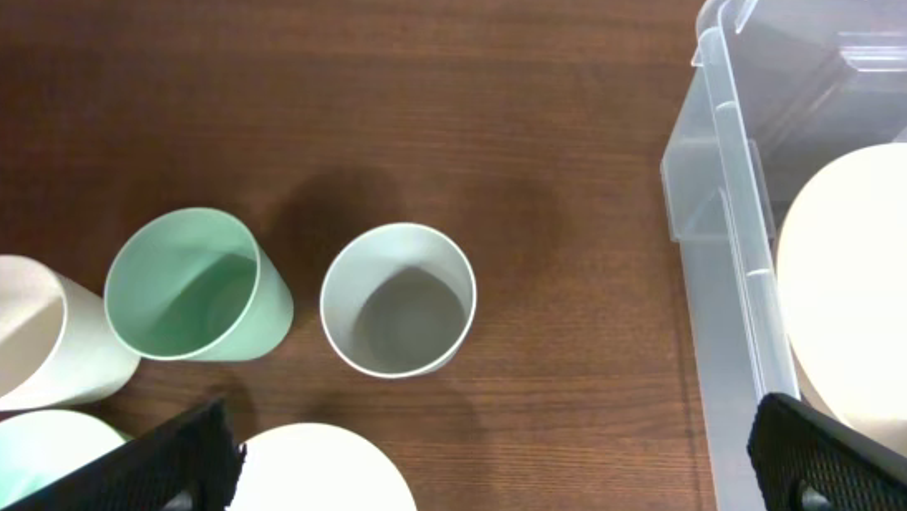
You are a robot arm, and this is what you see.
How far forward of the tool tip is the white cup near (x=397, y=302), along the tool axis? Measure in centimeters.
22.2
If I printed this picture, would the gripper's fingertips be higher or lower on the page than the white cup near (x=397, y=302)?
Lower
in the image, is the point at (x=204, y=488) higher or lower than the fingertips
Lower
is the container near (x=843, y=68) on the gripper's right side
Yes
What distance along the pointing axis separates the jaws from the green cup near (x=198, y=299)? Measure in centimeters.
20.7
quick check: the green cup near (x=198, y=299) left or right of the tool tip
left
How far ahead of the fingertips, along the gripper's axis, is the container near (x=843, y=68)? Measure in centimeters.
25.2
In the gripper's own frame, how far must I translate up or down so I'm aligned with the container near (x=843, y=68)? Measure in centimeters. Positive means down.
-2.3
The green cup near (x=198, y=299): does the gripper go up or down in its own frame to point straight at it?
down
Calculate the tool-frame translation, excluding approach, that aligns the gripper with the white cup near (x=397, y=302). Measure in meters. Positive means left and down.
0.067, 0.120
